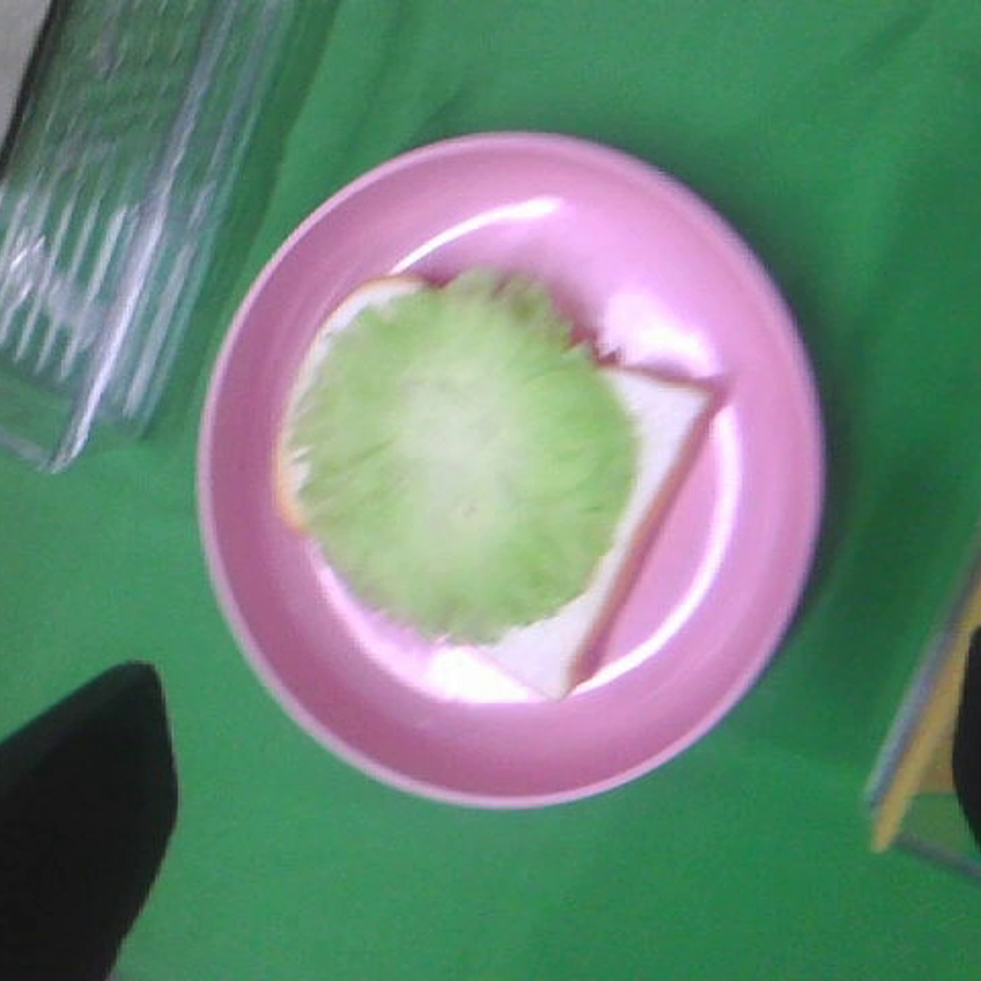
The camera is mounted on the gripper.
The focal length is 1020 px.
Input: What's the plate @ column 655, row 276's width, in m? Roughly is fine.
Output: ~0.21 metres
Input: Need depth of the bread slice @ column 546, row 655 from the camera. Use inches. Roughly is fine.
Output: ~13 inches
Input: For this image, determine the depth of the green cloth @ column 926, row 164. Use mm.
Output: ~311 millimetres
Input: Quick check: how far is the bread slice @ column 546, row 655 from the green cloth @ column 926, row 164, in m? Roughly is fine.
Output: ~0.19 metres
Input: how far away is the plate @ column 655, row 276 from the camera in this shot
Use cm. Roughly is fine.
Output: ~33 centimetres
